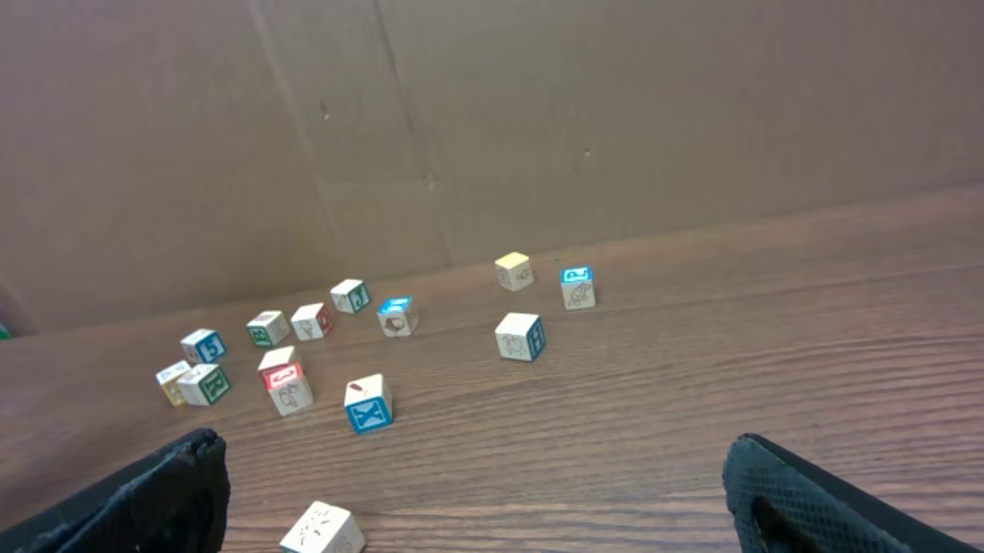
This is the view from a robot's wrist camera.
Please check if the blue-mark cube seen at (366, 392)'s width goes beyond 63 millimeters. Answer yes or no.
No.

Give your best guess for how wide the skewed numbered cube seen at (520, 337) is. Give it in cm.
4.2 centimeters.

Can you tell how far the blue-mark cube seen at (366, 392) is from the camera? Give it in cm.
39.6 centimeters.

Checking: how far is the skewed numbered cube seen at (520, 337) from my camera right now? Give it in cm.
42.3 centimeters.

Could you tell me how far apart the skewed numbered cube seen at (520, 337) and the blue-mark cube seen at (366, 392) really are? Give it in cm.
13.3 centimeters.

